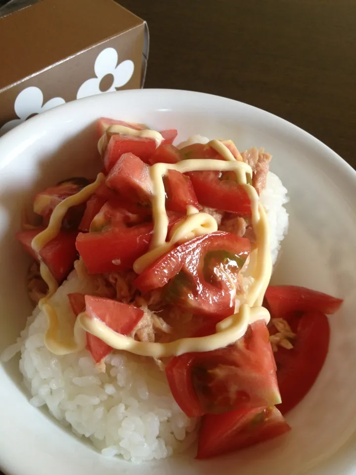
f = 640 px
What width must the gripper clear to close on the mayonnaise swirl @ (158, 250) in centimetres? Number only.
11.3

